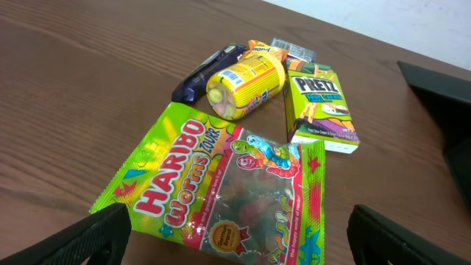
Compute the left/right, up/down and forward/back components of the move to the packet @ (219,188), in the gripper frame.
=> 1.5 centimeters left, 6.3 centimeters down, 9.5 centimeters forward
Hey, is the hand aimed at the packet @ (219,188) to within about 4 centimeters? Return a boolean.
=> false
